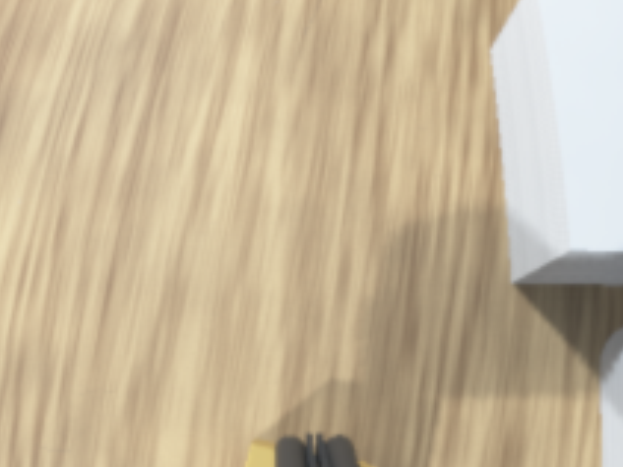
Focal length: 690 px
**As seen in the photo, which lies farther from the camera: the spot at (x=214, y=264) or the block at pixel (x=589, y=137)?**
The spot at (x=214, y=264) is more distant.

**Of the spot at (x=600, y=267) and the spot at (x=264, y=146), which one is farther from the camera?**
The spot at (x=264, y=146), by depth.

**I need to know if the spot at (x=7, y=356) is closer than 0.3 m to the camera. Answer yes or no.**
Yes.

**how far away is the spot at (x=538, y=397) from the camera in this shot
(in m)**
It's about 0.209 m away.

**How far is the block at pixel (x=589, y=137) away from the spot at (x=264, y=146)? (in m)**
Straight line: 0.103 m.

